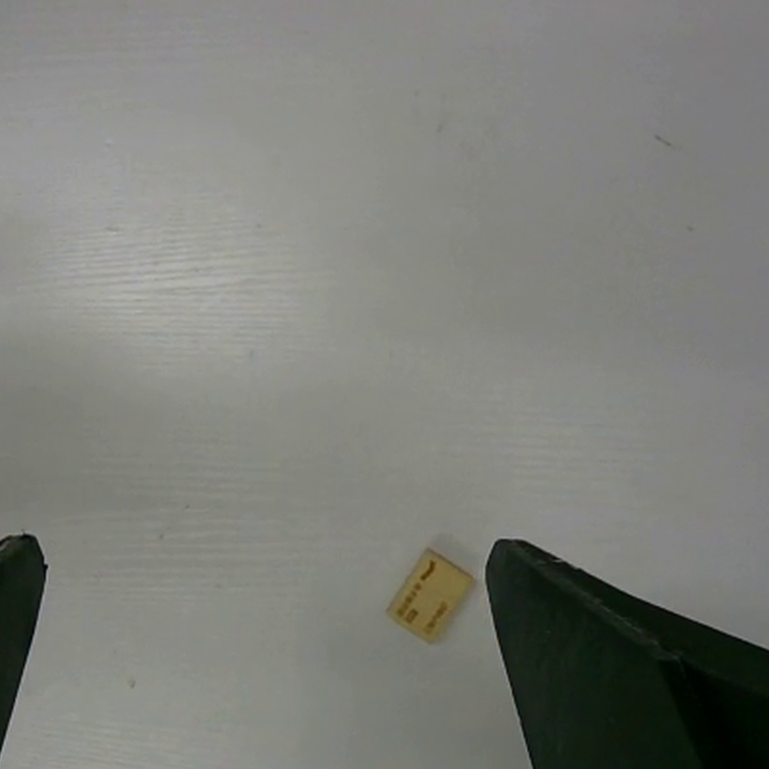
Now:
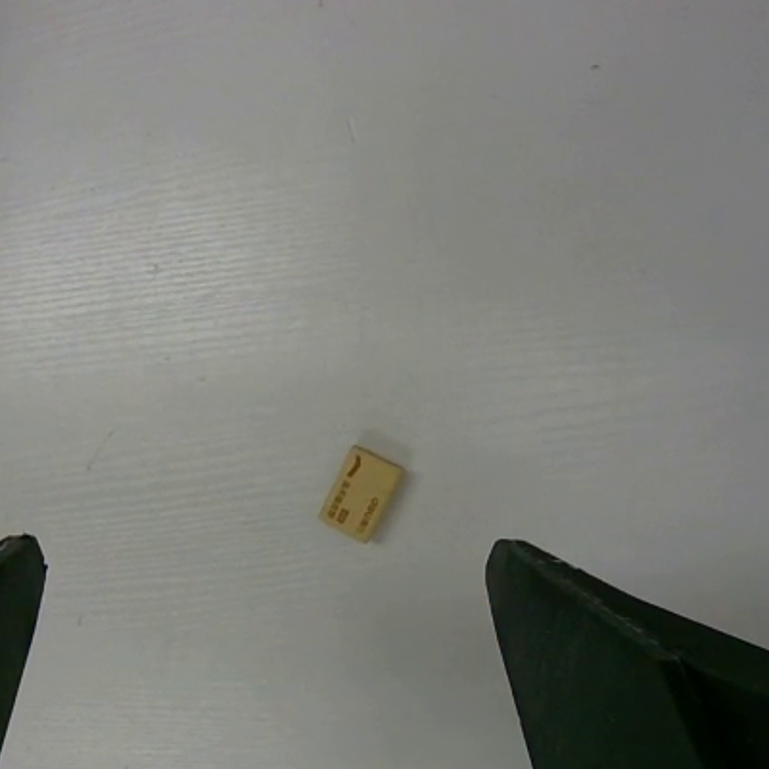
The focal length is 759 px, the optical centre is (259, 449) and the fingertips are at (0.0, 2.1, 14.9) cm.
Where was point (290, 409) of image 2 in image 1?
[368, 505]
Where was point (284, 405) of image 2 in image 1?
[363, 501]
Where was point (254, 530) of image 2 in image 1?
[320, 616]
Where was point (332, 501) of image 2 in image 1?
[402, 600]
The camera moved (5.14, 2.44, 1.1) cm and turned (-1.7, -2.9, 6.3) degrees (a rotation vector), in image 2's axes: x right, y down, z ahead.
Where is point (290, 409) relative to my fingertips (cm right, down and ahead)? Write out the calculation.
Same point in image 1: (368, 505)
Lens distortion: small
With the camera's turn undone = (368, 505) rotated by (1.7, 2.9, -6.3) degrees = (412, 468)
Shift in x = 412 - 290 = 122 px
Pixels from centre = 412 - 259 = 153 px
Depth = (focal length × move right - pixels from centre × move ahead) / shift = (759 × 5.14 - 153 × 1.1) / 122 = (3901.26 - 168.3) / 122 = 3732.96 / 122 = 30.6 cm
Right of the camera = (x - centre x) × depth / focal length = (290 - 259) × 30.6 / 759 = 1.2 cm
Down from the camera = (y - centre y) × depth / focal length = (409 - 449) × 30.6 / 759 = -1.6 cm
Offset = (right, down, depth) - fingertips = (1.2, -1.6, 30.6) - (0.0, 2.1, 14.9) = (1.2, -3.7, 15.7) cm
Would closing now pinch that exact spot? no
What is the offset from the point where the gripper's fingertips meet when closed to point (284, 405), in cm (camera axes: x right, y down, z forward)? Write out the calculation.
Same point in image 1: (363, 501)
Lens distortion: small
With the camera's turn undone = (363, 501) rotated by (1.7, 2.9, -6.3) degrees = (406, 465)
Shift in x = 406 - 284 = 122 px
Pixels from centre = 406 - 259 = 147 px
Depth = (focal length × move right - pixels from centre × move ahead) / shift = (759 × 5.14 - 147 × 1.1) / 122 = (3901.26 - 161.7) / 122 = 3739.56 / 122 = 30.7 cm
Right of the camera = (x - centre x) × depth / focal length = (284 - 259) × 30.7 / 759 = 1.0 cm
Down from the camera = (y - centre y) × depth / focal length = (405 - 449) × 30.7 / 759 = -1.8 cm
Offset = (right, down, depth) - fingertips = (1.0, -1.8, 30.7) - (0.0, 2.1, 14.9) = (1.0, -3.9, 15.8) cm
Would closing now pinch that exact spot? no
